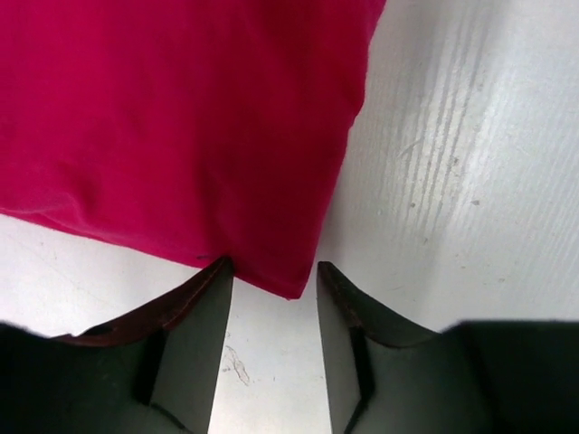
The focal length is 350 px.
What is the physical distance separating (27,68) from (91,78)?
25 millimetres

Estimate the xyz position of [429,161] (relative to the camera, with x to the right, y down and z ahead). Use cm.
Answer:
(5.6, -2.4, 13.7)

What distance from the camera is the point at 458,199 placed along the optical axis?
0.141m

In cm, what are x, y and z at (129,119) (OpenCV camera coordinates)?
(-6.0, -4.0, 13.6)

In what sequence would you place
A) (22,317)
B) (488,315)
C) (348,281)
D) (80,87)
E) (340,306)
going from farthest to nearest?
(22,317)
(488,315)
(80,87)
(348,281)
(340,306)

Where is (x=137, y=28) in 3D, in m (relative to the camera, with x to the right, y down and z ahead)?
(-0.052, -0.068, 0.122)

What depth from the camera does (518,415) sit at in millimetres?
29

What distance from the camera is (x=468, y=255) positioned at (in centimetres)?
15.1

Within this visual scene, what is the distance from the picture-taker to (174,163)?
139 mm

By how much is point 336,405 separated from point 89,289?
0.506 feet

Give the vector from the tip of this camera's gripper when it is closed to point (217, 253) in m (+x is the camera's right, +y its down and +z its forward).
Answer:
(-0.024, -0.004, 0.002)

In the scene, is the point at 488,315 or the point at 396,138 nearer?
the point at 396,138

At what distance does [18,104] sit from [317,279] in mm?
136

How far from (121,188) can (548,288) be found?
0.188m

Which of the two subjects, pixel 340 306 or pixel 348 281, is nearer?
pixel 340 306

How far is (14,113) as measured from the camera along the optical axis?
5.49 inches

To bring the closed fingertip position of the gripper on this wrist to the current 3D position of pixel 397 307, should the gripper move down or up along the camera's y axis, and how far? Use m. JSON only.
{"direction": "down", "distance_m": 0.023}

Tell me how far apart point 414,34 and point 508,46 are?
3.2 centimetres

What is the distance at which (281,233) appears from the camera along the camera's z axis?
144 mm

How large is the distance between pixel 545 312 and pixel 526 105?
0.094m

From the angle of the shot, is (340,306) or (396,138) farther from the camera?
(396,138)

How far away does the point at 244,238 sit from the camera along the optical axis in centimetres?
14.6

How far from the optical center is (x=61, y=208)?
0.503ft

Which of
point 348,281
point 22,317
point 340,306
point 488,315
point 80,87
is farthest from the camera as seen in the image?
point 22,317

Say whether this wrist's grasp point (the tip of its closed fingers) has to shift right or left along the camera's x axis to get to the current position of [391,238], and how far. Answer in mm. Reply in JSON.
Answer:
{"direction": "right", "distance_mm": 51}

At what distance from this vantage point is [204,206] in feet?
0.470

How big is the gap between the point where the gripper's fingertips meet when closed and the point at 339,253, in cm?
3.1
